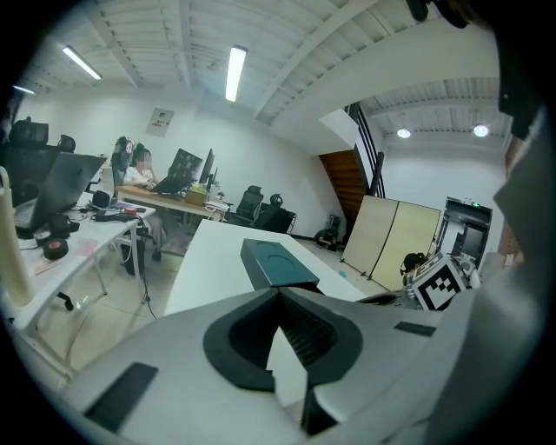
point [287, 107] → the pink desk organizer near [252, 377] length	Can't see any pink desk organizer
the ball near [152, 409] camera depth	Not in frame
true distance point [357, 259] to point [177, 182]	4.14m
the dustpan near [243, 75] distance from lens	Dustpan not visible
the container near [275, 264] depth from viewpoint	0.37m
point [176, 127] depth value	2.19m
